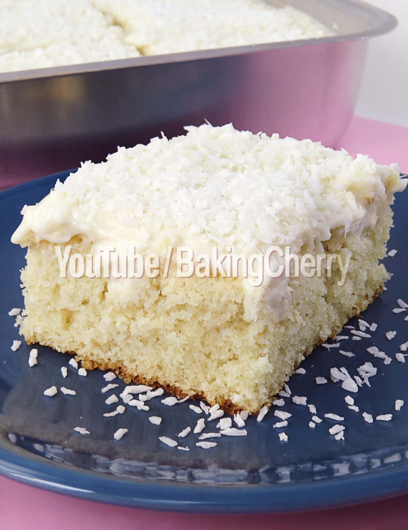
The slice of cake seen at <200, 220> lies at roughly 9.4 inches from the camera.
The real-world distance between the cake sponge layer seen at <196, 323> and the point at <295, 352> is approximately 1.2 inches.
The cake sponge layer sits 9.5 inches from the camera.
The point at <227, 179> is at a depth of 10.1 inches.
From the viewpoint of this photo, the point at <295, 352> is 10.1 inches away.
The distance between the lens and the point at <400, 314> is 10.9 inches.
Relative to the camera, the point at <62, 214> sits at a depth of 9.6 inches.
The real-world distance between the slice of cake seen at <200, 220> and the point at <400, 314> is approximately 2.9 inches.
